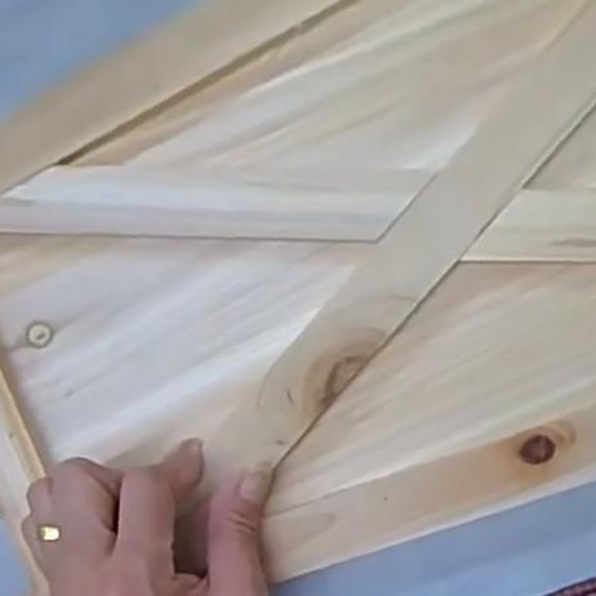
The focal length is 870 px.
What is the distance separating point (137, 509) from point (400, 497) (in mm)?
105

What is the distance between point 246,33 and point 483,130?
10.2 centimetres

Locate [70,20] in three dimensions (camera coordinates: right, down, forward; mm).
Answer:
(-98, -116, 404)

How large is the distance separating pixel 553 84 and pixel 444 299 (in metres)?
0.09

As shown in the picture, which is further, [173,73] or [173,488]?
[173,73]

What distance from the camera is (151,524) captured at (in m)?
0.31

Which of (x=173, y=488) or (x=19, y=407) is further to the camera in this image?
(x=19, y=407)

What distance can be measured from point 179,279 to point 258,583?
0.13 meters

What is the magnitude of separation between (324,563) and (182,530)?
6.0 cm

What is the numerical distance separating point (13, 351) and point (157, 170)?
98 millimetres

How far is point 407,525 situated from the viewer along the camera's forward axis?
343mm

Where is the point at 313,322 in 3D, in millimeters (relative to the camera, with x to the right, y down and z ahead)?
(6, 11, 350)

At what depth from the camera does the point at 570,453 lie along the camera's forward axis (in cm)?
33.1

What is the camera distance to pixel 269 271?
362mm

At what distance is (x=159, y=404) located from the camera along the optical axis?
0.37m

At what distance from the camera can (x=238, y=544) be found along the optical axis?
0.33 metres

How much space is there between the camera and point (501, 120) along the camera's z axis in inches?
13.66

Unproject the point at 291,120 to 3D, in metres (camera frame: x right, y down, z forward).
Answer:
(-0.002, -0.068, 0.366)

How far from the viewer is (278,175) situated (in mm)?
366

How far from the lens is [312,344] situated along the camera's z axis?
35.0cm
